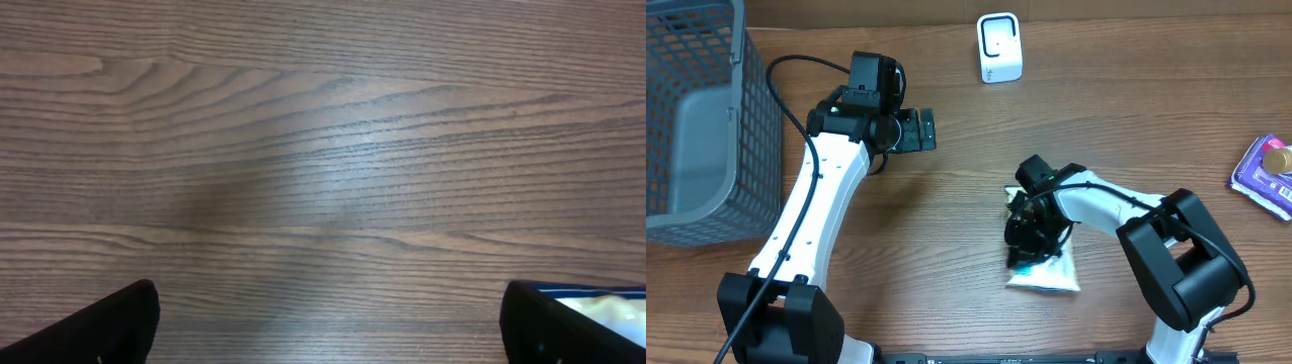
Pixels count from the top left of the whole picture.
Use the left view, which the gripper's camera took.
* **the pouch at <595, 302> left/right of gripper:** right
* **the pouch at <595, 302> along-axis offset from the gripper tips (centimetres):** 13.7
